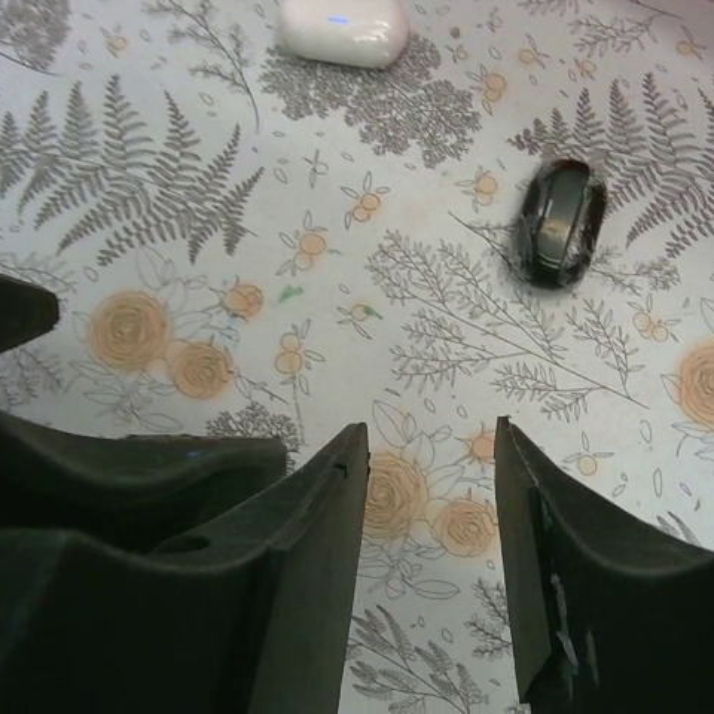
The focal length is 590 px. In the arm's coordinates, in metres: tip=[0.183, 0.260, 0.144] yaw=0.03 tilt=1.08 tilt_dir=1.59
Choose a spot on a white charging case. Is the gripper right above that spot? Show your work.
White charging case: pixel (362, 33)
Spot straight below the gripper: (430, 460)
Offset right in the image ≈ -0.036 m
Offset up in the image ≈ 0.210 m
Image right, in the arm's axes = (cos(yaw), sin(yaw)) = (cos(0.03), sin(0.03)) = (1.000, 0.030)
Image up, in the arm's axes = (-sin(yaw), cos(yaw)) = (-0.030, 1.000)
Move = offset right * image right + offset up * image up = -0.036 * (1.000, 0.030) + 0.210 * (-0.030, 1.000) = (-0.042, 0.209) m
Goal = tip + move = (0.183, 0.260) + (-0.042, 0.209) = (0.141, 0.469) m
Distance to move = sqrt((-0.042)^2 + 0.209^2) = 0.213 m
Lined up (within 0.02 m)? 0.213 >= 0.02, so no
